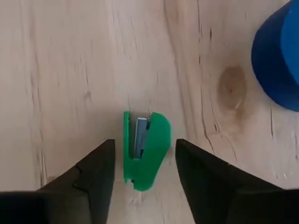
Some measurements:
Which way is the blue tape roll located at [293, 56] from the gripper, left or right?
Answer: For the blue tape roll located at [293, 56], it's right.
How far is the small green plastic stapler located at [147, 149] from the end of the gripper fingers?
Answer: I estimate 0.4cm.
